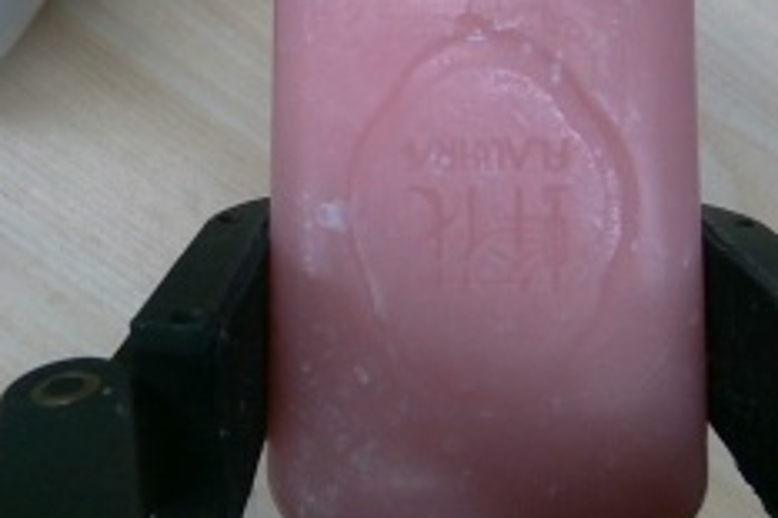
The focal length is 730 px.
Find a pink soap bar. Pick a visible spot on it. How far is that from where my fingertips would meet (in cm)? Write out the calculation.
Where the fingertips would meet: pixel (470, 249), depth ≈ 11.2 cm
Pink soap bar: pixel (489, 282), depth ≈ 8.3 cm
Ahead = object depth − fingertip depth = 8.3 − 11.2 = -2.9 cm
Right of the fingertips ≈ 0.0 cm
Down from the fingertips ≈ 0.2 cm
Distance = √(ahead² + right² + down²) = √((-2.9)² + 0.0² + 0.2²) = 2.9 cm
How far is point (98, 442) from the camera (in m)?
0.061
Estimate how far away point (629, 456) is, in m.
0.082
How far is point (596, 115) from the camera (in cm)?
8.3
